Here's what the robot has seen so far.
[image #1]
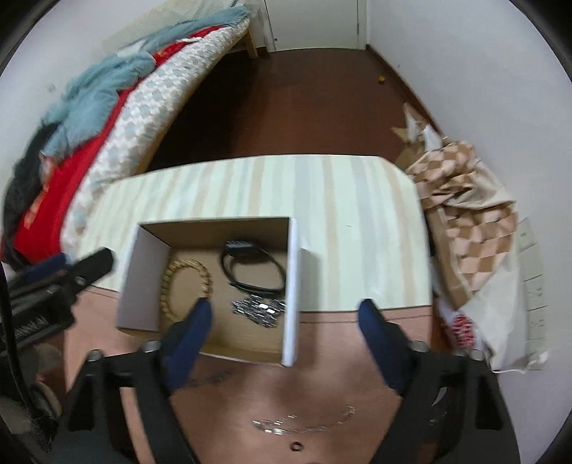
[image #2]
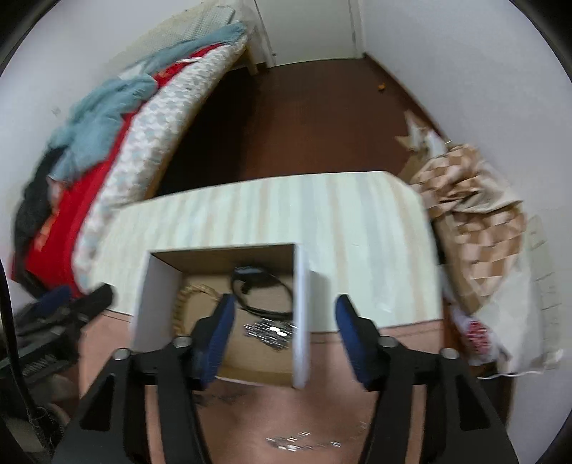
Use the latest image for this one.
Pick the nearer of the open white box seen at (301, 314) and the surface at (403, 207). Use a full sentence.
Of the open white box seen at (301, 314) and the surface at (403, 207), nearest the camera position is the open white box seen at (301, 314).
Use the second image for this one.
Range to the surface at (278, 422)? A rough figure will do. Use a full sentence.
The range from the camera to the surface at (278, 422) is 18 cm.
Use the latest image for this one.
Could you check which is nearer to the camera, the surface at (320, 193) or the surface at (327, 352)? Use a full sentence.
Of the surface at (320, 193) and the surface at (327, 352), the lower depth value goes to the surface at (327, 352).
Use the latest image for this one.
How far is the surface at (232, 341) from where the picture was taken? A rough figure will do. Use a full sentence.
The surface at (232, 341) appears at a camera distance of 23 cm.
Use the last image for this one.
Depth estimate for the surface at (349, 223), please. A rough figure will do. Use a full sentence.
The image puts the surface at (349, 223) at a depth of 26 cm.
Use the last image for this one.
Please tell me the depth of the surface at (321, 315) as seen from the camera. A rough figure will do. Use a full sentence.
The estimated depth of the surface at (321, 315) from the camera is 22 cm.
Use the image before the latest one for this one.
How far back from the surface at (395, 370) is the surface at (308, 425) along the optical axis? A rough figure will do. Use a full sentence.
Behind the surface at (395, 370), at a greater camera distance, sits the surface at (308, 425), by 10 cm.
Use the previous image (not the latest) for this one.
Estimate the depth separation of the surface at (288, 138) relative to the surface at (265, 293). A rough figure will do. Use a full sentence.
The depth gap between the surface at (265, 293) and the farther surface at (288, 138) is 72 cm.
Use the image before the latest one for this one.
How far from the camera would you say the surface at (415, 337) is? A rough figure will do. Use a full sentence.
The range from the camera to the surface at (415, 337) is 19 cm.
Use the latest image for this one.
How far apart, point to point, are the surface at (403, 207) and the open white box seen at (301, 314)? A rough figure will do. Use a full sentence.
The open white box seen at (301, 314) lies at a distance from the surface at (403, 207) of about 19 cm.
